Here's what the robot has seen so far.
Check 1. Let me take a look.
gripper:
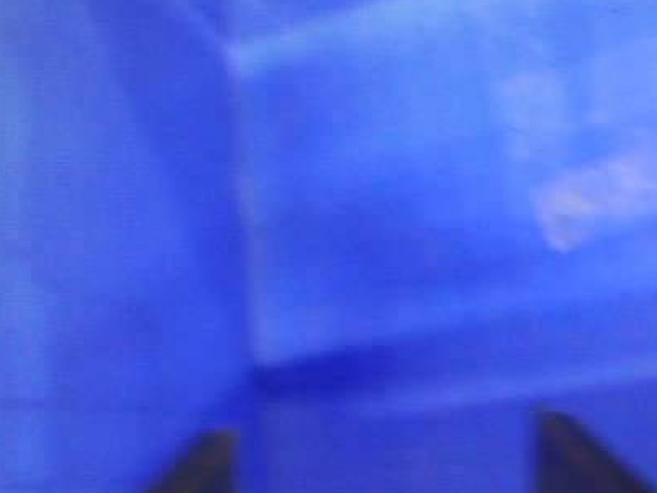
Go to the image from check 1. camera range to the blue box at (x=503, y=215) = 0.366 m.
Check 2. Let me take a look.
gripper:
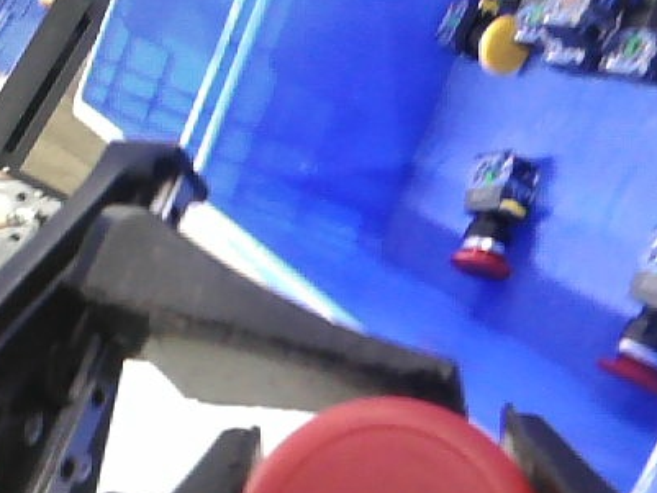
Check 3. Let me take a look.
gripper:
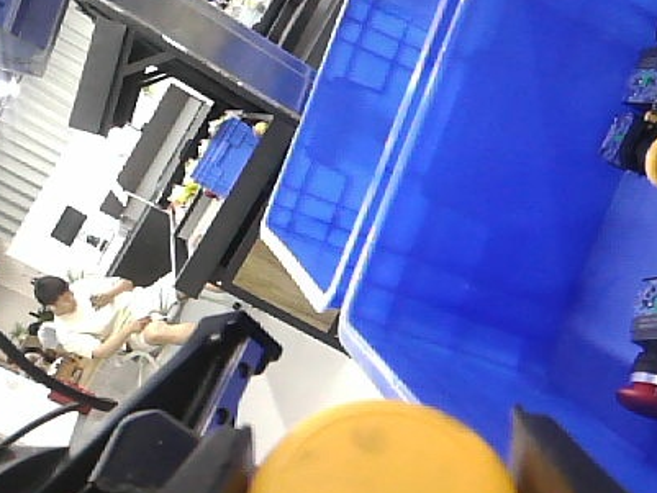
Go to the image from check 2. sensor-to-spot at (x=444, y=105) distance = 0.616 m.
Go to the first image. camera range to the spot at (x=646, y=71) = 0.350 m.
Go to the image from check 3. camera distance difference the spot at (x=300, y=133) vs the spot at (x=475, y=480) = 0.901 m.
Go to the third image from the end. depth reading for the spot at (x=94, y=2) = 0.357 m.
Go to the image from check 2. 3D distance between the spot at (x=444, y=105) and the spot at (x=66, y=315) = 0.486 m.
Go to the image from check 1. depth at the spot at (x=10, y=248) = 0.286 m.
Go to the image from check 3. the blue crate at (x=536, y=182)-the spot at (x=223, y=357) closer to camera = The spot at (x=223, y=357).
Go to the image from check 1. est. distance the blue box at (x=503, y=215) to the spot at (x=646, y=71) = 0.087 m.
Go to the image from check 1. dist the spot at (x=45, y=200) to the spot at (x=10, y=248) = 0.026 m.
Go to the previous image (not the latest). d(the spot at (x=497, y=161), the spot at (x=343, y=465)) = 0.432 m.
